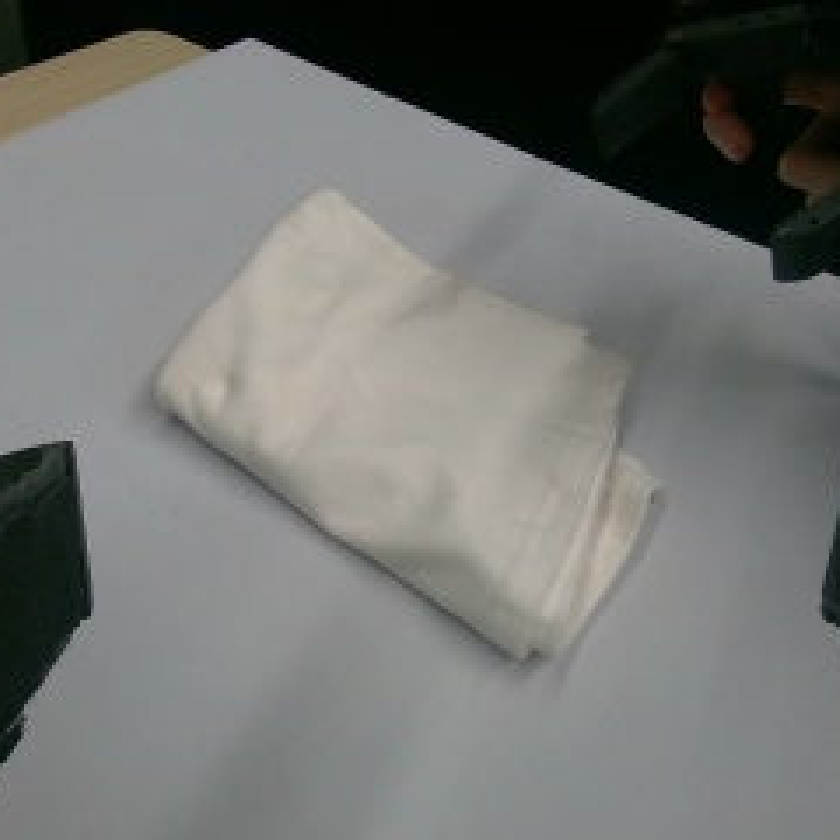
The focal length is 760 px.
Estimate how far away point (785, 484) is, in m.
0.36
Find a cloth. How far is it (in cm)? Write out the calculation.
Position in the image: (400, 397)
Opposite edges: (231, 283), (630, 549)
Apparent size = √((630 − 231)² + (549 − 283)²) = 480 px
Physical size ≈ 19.4 cm
Distance from the camera = focal length × physical size ÷ apparent size = 760 × 19.4 ÷ 480 = 30.7 cm
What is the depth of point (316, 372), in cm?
31.2
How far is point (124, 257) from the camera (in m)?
0.39
